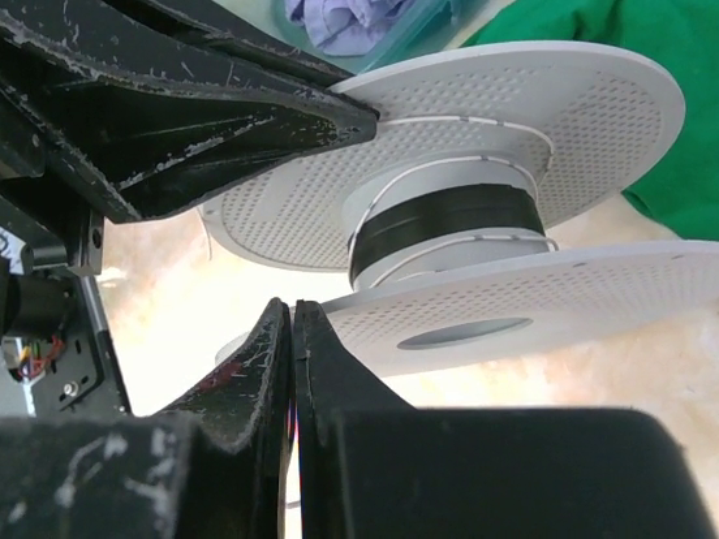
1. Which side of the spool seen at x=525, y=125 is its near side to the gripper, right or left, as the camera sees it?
Left
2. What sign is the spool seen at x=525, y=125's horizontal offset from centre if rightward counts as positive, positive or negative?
Positive
